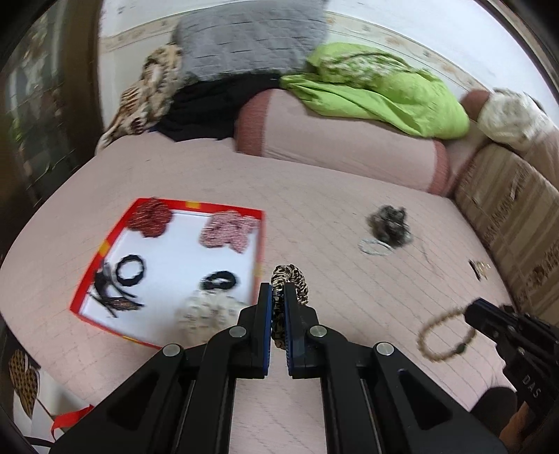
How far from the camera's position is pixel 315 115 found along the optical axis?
0.591m

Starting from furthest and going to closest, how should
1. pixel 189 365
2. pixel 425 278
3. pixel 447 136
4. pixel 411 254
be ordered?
1. pixel 447 136
2. pixel 411 254
3. pixel 425 278
4. pixel 189 365

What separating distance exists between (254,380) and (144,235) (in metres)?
0.287

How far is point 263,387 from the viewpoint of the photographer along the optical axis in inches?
7.84

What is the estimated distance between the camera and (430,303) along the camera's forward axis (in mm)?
310

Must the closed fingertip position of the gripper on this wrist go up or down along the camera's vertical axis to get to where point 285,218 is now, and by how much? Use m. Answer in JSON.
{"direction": "up", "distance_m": 0.065}

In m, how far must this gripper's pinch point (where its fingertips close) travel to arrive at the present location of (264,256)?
0.220

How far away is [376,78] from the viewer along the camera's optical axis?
499mm

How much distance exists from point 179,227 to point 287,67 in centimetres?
66.1

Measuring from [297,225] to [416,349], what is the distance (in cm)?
31.3

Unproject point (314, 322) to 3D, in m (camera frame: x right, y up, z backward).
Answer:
(0.016, -0.039, -0.087)

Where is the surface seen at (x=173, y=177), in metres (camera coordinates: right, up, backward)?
(-0.266, 0.143, -0.484)

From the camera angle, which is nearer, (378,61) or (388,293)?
(388,293)

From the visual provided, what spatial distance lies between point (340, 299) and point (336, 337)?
0.250 meters

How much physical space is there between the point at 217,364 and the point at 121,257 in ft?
1.067

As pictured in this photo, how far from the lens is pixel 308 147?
632mm

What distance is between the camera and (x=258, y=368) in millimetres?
65

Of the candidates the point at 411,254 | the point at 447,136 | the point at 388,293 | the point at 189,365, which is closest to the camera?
the point at 189,365

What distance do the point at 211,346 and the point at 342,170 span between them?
27.02 inches

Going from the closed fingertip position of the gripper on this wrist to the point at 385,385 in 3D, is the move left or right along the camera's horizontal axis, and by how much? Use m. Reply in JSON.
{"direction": "right", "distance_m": 0.034}

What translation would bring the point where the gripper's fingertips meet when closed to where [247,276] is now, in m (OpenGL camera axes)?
(-0.045, -0.027, -0.178)

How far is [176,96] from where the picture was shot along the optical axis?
2.047 ft

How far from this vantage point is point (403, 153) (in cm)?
60.7

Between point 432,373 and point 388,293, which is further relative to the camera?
point 388,293

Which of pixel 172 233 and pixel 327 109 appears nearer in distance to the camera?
pixel 172 233

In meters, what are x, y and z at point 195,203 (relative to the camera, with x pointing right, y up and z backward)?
(-0.154, 0.056, -0.377)

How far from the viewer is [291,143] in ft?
2.062
